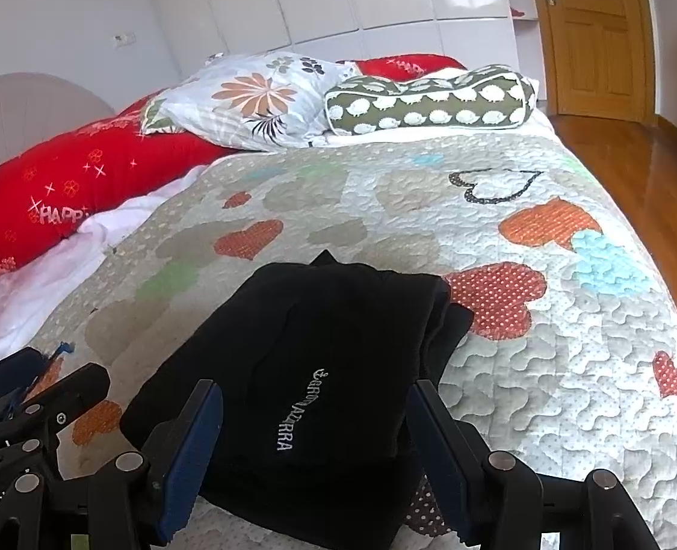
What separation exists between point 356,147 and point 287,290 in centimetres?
44.8

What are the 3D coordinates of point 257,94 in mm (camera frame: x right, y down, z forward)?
(-172, -406, 746)

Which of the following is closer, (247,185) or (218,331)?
(218,331)

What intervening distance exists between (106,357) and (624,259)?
1.740 feet

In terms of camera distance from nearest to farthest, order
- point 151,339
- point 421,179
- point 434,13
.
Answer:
point 151,339 < point 421,179 < point 434,13

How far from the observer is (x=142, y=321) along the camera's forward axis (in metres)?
0.364

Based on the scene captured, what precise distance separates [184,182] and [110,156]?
0.634 ft

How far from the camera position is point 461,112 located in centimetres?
61.2

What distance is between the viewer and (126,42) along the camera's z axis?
164.2 centimetres

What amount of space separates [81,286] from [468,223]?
1.776ft

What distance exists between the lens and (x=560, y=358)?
0.733 feet

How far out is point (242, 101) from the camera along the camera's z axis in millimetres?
724

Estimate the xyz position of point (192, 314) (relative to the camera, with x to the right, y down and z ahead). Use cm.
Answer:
(-14.7, 3.9, 35.5)

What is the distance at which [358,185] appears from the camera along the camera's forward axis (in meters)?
0.502

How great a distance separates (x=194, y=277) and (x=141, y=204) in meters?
0.382

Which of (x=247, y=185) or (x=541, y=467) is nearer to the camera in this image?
(x=541, y=467)

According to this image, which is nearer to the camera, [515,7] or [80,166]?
[80,166]

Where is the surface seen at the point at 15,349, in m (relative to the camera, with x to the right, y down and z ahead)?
(-0.470, 0.104, 0.382)

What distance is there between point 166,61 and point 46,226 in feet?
6.377

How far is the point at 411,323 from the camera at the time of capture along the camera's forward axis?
8.35 inches

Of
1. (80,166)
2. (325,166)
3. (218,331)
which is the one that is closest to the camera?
(218,331)

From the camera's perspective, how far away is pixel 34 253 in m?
0.666

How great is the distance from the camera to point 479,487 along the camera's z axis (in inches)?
2.67
